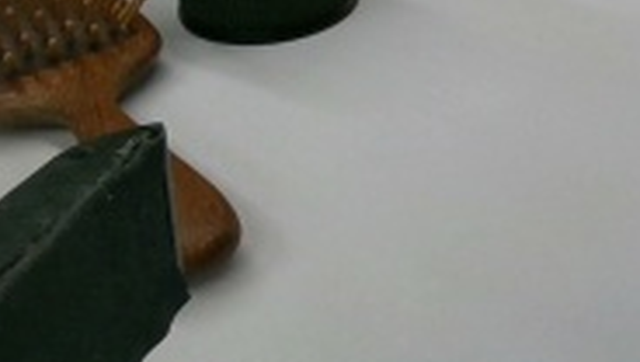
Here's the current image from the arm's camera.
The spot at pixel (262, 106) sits 290 mm from the camera.
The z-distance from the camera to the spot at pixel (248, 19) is 322 mm.
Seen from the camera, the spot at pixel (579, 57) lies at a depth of 290 mm.
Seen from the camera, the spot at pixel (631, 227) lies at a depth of 214 mm.
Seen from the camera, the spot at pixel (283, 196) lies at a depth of 247 mm.
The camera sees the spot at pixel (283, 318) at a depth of 208 mm.
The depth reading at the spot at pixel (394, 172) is 249 mm.
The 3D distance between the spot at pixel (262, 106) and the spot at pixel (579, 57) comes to 126 mm.
